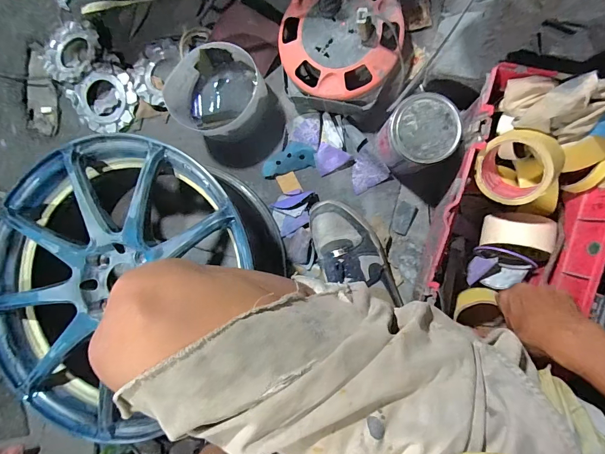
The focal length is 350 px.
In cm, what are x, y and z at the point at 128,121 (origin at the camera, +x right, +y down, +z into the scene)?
(-36.0, -21.9, 72.6)

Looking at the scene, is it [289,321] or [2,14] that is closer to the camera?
[289,321]

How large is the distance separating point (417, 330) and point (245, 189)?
17.66 inches

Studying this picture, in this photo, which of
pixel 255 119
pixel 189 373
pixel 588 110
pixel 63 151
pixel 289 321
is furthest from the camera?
pixel 255 119

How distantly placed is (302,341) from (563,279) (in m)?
0.437

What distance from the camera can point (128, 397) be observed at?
238 mm

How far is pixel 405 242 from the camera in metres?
0.647

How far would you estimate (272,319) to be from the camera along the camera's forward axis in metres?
0.261

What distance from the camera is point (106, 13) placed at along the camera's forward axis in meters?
0.744

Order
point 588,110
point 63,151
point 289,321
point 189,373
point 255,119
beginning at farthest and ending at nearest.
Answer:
point 255,119 → point 63,151 → point 588,110 → point 289,321 → point 189,373

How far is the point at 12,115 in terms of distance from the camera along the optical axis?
78.4 centimetres

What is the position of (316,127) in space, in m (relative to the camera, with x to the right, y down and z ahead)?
(0.026, -0.185, 0.649)

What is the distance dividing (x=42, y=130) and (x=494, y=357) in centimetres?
93.2

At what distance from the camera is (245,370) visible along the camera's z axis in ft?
0.788

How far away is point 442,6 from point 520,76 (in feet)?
0.838

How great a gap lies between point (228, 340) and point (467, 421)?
190 millimetres

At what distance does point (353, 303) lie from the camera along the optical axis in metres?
0.373

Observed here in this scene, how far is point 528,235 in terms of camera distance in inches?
20.10

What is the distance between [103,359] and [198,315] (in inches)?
2.76

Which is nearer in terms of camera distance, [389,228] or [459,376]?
[459,376]

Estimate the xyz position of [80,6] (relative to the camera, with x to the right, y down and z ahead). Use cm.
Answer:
(-47.4, -46.9, 74.5)

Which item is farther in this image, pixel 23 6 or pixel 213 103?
pixel 23 6

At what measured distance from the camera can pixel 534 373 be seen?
37.2 centimetres
